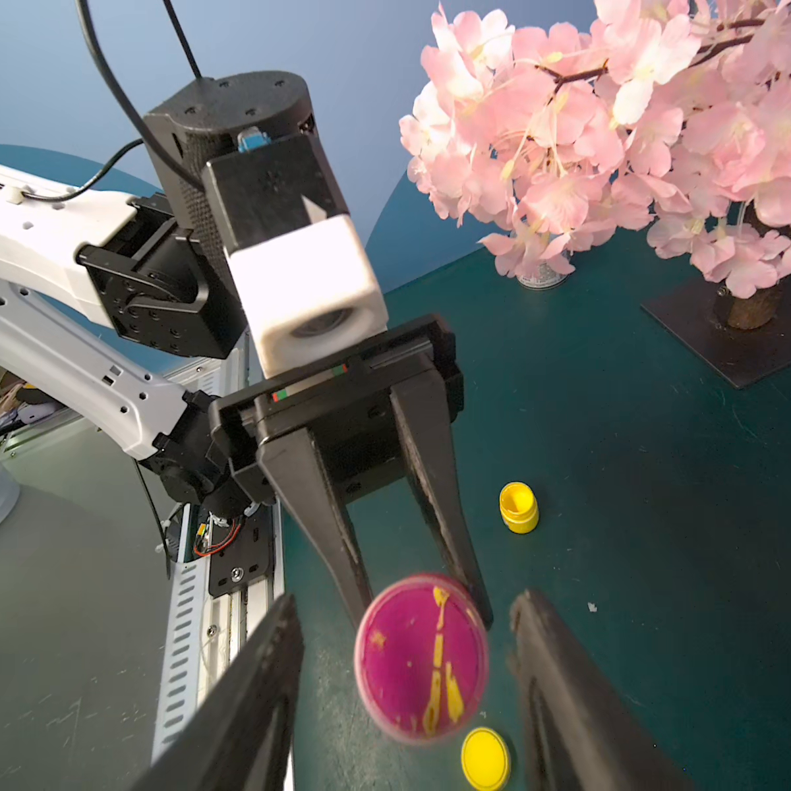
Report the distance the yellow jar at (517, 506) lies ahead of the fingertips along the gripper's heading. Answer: I'd say 25.3 cm.
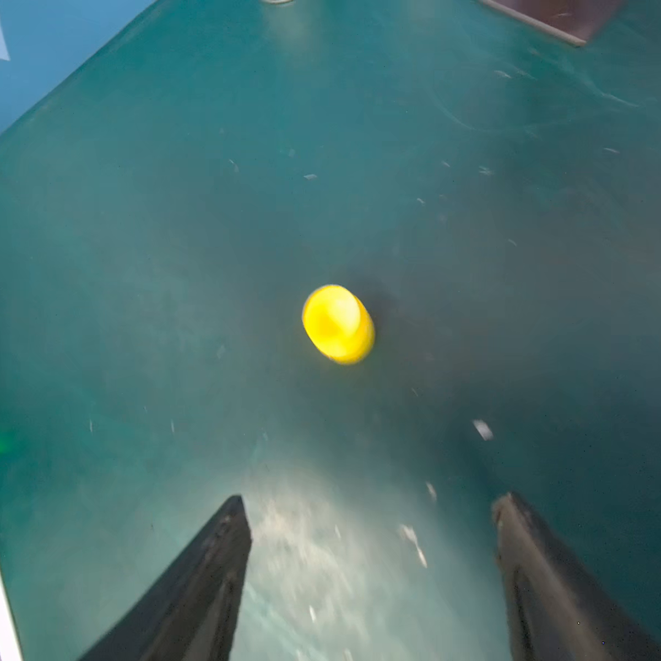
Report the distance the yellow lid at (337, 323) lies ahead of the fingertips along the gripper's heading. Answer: I'd say 10.1 cm.
